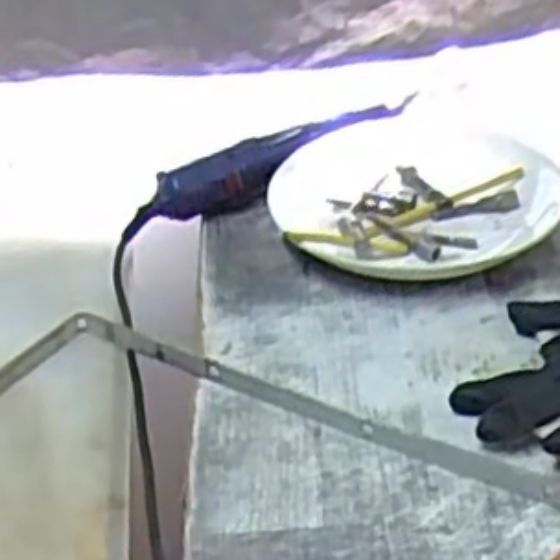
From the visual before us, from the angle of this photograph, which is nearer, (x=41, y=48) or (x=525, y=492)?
(x=525, y=492)

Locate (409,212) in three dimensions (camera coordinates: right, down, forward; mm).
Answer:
(88, -45, 746)

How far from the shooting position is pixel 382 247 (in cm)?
71.8

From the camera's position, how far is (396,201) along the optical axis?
753mm

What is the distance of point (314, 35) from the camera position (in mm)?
776

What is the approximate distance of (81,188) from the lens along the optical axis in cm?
96.4

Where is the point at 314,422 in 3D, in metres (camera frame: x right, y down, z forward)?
(0.019, 0.080, 0.609)

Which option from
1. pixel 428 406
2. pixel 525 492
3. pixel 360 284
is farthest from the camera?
pixel 360 284

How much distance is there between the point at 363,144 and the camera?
0.84 meters

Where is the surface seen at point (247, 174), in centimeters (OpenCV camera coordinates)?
(-2.3, -7.6, 79.0)

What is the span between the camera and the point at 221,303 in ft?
2.33

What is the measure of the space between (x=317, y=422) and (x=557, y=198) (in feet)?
0.76

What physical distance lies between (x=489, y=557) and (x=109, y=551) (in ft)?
0.63

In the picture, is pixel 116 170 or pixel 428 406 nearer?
pixel 428 406

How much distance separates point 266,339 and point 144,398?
9.4 centimetres

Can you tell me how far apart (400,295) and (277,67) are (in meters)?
0.20

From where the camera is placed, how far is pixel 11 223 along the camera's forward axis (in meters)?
1.00

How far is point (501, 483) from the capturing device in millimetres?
562

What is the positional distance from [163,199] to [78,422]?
19.9 centimetres

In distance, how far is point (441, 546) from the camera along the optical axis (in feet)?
1.76

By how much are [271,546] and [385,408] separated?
0.377ft

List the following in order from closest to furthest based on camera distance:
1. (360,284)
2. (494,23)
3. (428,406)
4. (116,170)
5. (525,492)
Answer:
(525,492) → (428,406) → (360,284) → (494,23) → (116,170)

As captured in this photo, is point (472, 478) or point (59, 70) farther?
point (59, 70)
